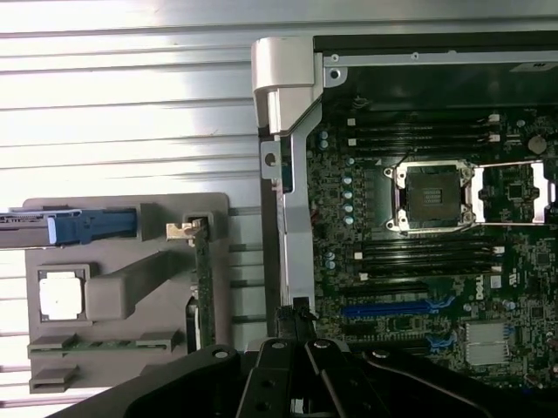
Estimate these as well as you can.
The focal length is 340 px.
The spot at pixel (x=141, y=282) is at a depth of 27.0 cm.
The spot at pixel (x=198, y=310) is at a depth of 29.9 cm.
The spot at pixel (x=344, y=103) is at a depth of 31.8 cm.
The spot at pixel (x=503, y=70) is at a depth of 25.1 cm.
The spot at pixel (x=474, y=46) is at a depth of 20.8 cm.
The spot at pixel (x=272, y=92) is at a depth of 21.3 cm.
